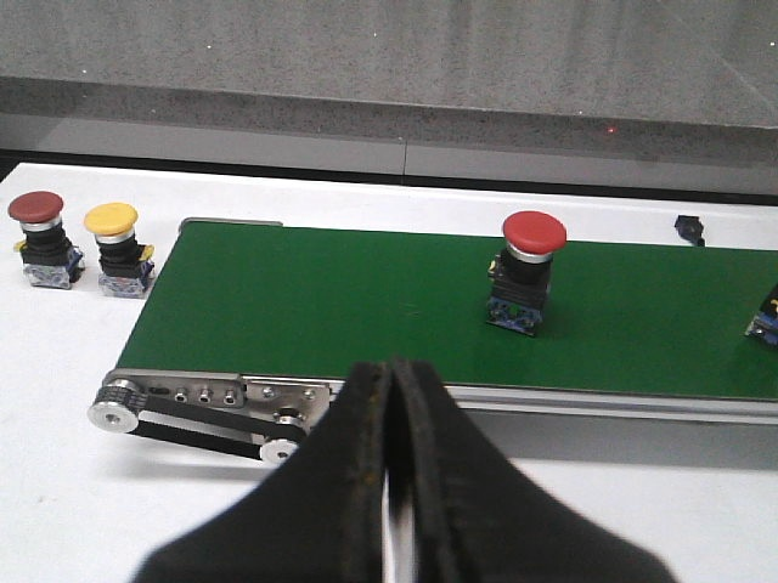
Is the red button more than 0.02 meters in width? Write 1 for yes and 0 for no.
1
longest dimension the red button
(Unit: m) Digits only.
0.078
